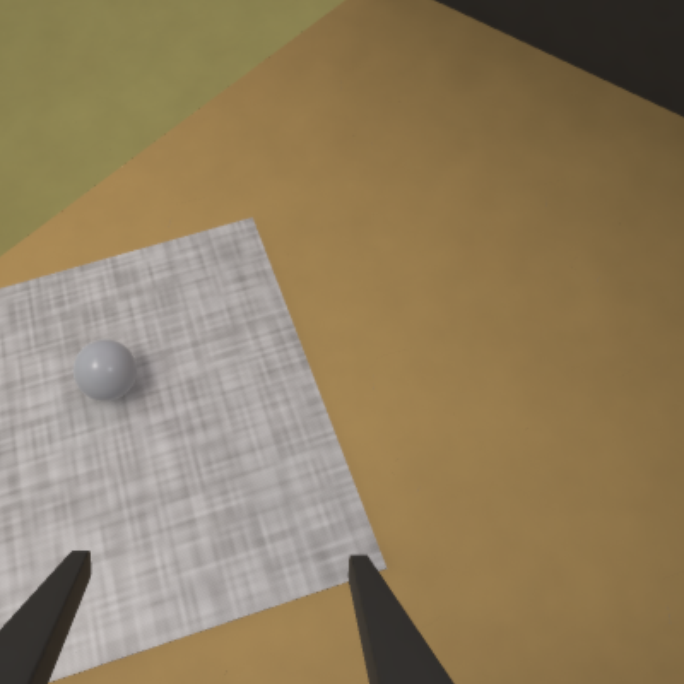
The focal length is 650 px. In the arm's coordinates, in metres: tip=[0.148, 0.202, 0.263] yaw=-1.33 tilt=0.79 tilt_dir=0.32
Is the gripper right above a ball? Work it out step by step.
Ball: pixel (105, 370)
Where the gripper would land if lowered vertically: (270, 638)
Error right in the image ≈ -0.115 m
Error up in the image ≈ 0.166 m
Image right, in the arm's axes = (cos(yaw), sin(yaw)) = (cos(-1.33), sin(-1.33)) = (0.238, -0.971)
Image up, in the arm's axes = (-sin(yaw), cos(yaw)) = (0.971, 0.238)
Move = error right × image right + error up × image up = -0.115 × (0.238, -0.971) + 0.166 × (0.971, 0.238) = (0.134, 0.151) m
New position = tip + move = (0.148, 0.202) + (0.134, 0.151) = (0.282, 0.353) m
Length of the move = √(0.134² + 0.151²) = 0.202 m
Lined up (within 0.02 m)? 0.202 ≥ 0.02, so no
